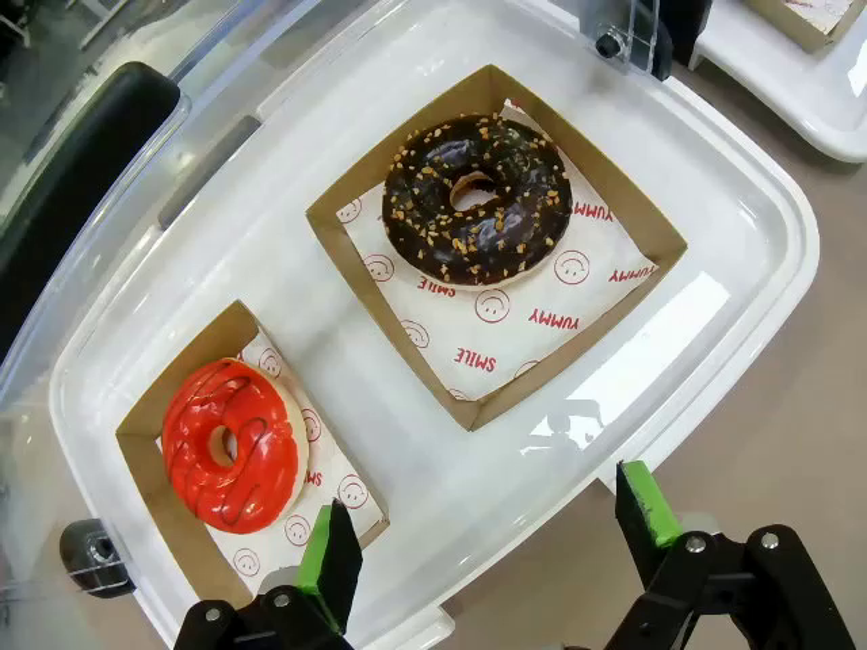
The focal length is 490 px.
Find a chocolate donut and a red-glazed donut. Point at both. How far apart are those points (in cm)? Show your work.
Chocolate donut: at (492, 243), depth ~ 21.5 cm
Red-glazed donut: at (241, 494), depth ~ 23.0 cm
Difference across the image ~ 17.5 cm
Depth difference = 23.0 - 21.5 = 1.5 cm
Straight-line distance = sqrt(difference across the image**2 + depth difference**2) = sqrt(17.5**2 + 1.5**2) = 17.6 cm
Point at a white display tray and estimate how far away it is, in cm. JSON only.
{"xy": [465, 494], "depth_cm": 23.3}
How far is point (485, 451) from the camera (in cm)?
23.4
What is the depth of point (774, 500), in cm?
20.3
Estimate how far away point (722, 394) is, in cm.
19.6
